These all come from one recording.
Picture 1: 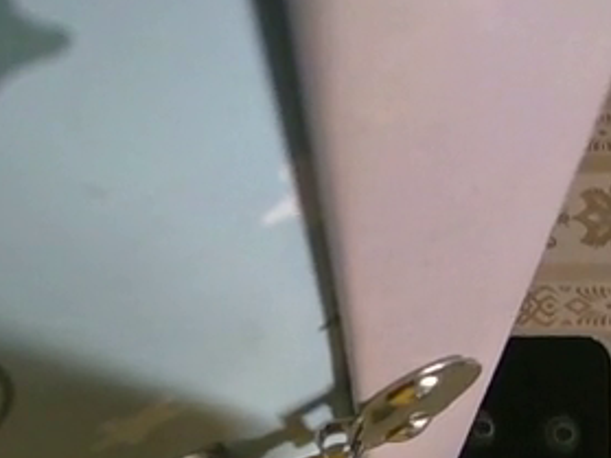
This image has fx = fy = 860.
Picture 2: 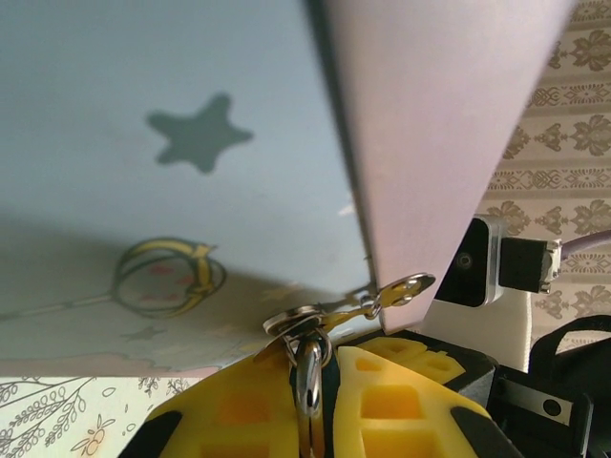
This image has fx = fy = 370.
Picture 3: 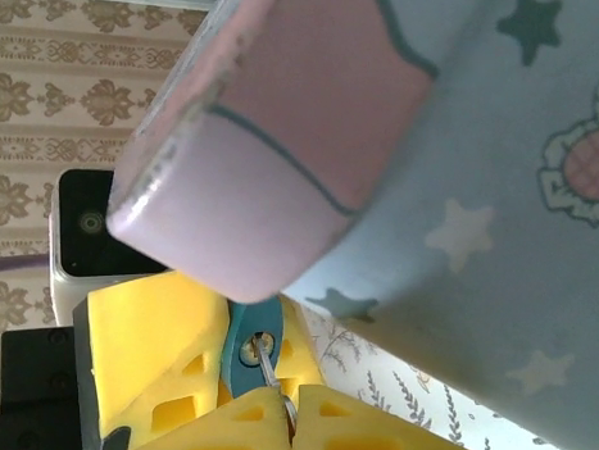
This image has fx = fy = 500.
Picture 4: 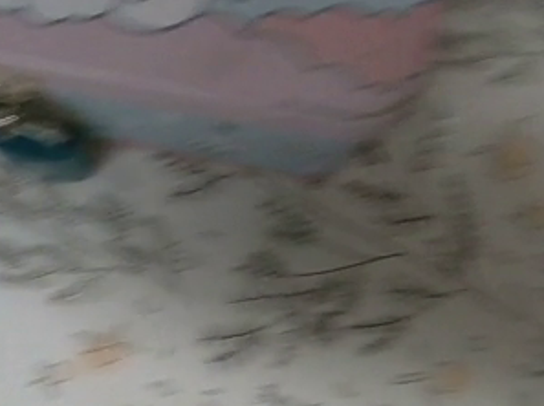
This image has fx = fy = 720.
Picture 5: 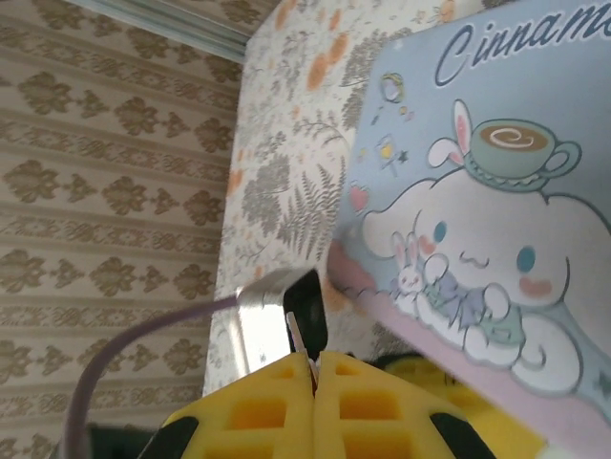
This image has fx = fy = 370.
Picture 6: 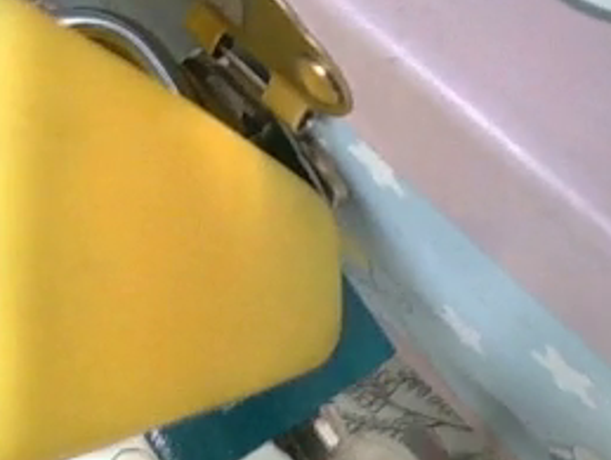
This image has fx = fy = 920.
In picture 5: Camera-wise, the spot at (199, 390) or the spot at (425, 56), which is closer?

the spot at (425, 56)

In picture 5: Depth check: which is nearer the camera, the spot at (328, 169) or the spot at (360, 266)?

The spot at (360, 266) sits closer.

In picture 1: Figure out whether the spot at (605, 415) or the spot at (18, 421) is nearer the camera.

The spot at (18, 421) is nearer the lens.

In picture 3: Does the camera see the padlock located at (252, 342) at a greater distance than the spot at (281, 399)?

Yes

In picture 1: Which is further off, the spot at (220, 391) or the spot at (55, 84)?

The spot at (220, 391) is more distant.

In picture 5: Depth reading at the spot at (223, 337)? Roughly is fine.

The depth is 57 cm.

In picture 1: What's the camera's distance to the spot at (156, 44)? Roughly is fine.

Roughly 4 cm.

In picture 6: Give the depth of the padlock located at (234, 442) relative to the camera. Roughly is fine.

Around 9 cm.

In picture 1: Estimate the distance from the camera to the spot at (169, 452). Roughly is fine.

Approximately 7 cm.

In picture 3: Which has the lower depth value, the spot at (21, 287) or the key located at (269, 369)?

Closer: the key located at (269, 369)

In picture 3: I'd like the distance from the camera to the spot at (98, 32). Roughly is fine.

Maybe 71 cm.

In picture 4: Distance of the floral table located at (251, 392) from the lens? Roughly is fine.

Maybe 20 cm.

